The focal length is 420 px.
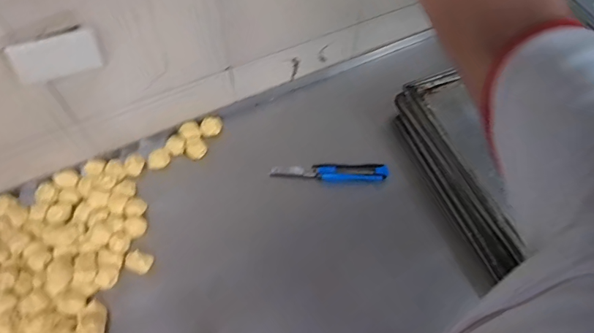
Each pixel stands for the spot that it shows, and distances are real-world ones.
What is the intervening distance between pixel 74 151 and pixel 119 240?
0.665 ft

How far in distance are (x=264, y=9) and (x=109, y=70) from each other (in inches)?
12.29

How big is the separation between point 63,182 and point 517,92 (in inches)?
32.10

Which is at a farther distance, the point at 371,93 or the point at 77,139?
the point at 371,93

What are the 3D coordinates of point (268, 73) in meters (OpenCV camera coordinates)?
(-0.062, -0.199, 0.899)

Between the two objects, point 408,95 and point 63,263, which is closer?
point 63,263

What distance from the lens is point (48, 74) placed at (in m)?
0.86

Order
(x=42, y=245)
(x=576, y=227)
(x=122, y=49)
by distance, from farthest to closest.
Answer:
(x=42, y=245) > (x=122, y=49) > (x=576, y=227)

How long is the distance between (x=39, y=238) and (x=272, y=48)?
57.3cm

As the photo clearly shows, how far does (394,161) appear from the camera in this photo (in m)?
0.92

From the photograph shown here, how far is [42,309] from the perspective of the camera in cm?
69.1

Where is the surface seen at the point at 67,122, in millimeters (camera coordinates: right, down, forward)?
(-403, -78, 740)

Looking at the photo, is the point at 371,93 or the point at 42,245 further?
the point at 371,93

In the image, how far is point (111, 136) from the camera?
2.731 feet

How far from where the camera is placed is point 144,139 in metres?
0.91

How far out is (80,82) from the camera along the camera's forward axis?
694 millimetres

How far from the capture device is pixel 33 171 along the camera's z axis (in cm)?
81.0

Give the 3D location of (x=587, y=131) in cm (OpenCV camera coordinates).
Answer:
(17.4, -2.1, 25.2)

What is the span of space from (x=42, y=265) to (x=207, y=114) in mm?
418

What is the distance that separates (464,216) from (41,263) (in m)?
0.77

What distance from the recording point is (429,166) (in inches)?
33.67

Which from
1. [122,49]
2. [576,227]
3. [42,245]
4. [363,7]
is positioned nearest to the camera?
[576,227]

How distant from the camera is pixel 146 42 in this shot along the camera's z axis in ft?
2.27
